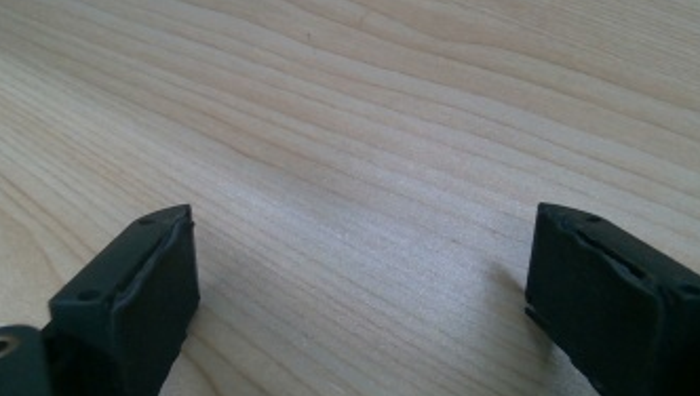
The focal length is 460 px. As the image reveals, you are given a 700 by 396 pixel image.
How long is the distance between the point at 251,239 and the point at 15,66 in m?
0.11

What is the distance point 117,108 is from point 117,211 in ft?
0.13

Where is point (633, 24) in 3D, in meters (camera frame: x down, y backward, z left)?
(-0.066, -0.178, -0.107)

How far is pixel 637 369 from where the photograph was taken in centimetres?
6.9

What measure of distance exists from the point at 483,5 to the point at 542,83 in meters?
0.04

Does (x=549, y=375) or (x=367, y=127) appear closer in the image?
(x=549, y=375)

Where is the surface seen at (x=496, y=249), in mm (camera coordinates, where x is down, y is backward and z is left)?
(14, -130, -41)

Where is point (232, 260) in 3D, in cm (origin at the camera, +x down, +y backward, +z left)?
(1.7, -12.4, 3.2)

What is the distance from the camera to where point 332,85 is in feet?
0.51

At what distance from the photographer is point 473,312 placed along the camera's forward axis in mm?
121

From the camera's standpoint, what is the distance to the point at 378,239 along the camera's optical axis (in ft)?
0.42

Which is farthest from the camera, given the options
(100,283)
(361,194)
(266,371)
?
(361,194)

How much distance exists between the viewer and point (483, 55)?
0.17 metres

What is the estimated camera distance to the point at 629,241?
79mm

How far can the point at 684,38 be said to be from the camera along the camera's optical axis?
0.17 meters

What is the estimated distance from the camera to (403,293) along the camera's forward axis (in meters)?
0.12

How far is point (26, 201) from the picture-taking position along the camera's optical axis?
0.13m

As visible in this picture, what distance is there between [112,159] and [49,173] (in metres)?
0.02

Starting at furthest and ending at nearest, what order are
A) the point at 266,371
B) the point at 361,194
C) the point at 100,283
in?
1. the point at 361,194
2. the point at 266,371
3. the point at 100,283

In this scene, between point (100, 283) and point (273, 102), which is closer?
point (100, 283)

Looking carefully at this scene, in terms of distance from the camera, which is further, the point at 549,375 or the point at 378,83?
the point at 378,83

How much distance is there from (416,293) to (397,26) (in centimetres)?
10.2

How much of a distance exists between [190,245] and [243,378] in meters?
0.04
